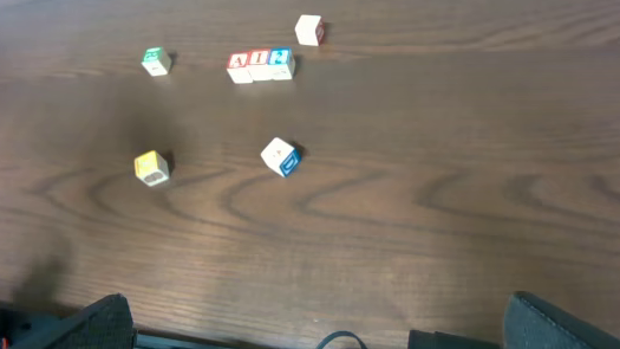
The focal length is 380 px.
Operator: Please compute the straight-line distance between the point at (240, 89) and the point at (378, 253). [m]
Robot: 0.315 m or so.
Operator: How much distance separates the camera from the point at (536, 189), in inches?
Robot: 15.5 in, roughly.
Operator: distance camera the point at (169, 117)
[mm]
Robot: It's about 568 mm away.
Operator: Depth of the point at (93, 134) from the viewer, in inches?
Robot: Estimated at 23.2 in.
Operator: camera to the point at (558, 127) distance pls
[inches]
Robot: The camera is 16.6 in from the point at (558, 127).
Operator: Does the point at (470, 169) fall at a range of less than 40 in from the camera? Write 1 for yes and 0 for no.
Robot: 1
